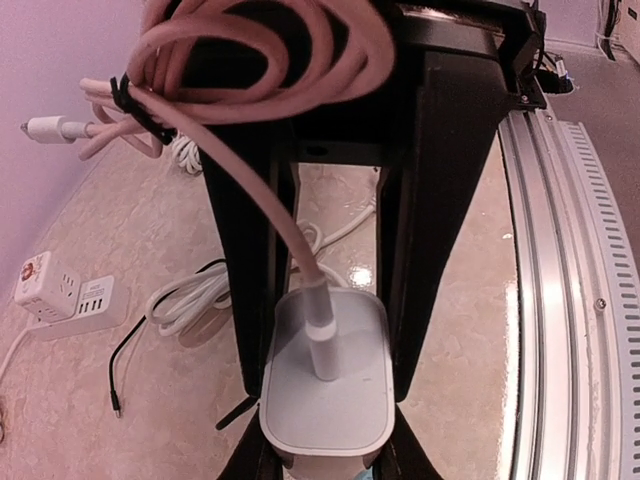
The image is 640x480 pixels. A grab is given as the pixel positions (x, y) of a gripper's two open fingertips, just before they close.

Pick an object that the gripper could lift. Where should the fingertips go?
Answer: [[105, 385], [125, 378]]

